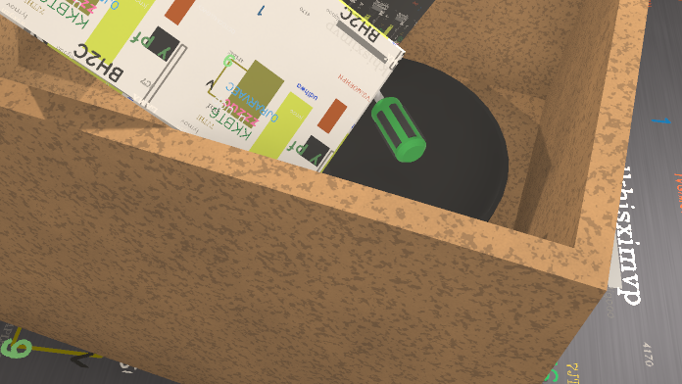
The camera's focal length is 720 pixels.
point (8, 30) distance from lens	52 centimetres.
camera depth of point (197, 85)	23 centimetres.
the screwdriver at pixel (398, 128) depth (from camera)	44 centimetres.
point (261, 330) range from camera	31 centimetres.
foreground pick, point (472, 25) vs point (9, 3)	Point (9, 3).
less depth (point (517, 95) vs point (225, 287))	Point (225, 287).
